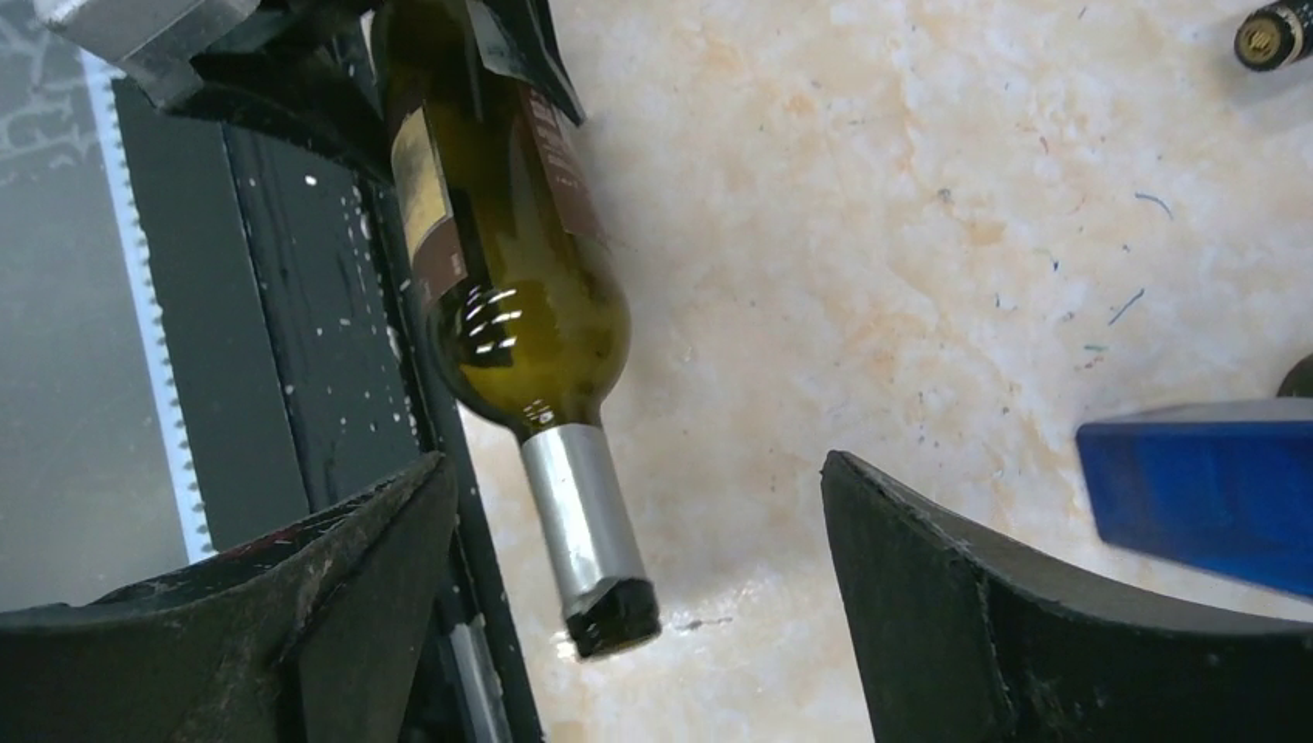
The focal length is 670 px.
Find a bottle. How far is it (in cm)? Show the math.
Location: (522, 297)
Opposite edges: (434, 350), (618, 285)
Span in pixels = sqrt((618 - 434)^2 + (350 - 285)^2) = 195 px
True span: about 6.6 cm
Depth = focal length * true span / span in pixels = 670 * 6.6 / 195 = 22.7 cm
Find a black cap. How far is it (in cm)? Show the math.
Location: (617, 626)
Opposite edges: (570, 637), (655, 602)
Span in pixels = sqrt((655 - 570)^2 + (637 - 602)^2) = 92 px
True span: about 2.6 cm
Depth = focal length * true span / span in pixels = 670 * 2.6 / 92 = 18.9 cm
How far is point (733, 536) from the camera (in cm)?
32.5
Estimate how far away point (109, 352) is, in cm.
34.2
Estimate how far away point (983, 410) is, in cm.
32.4
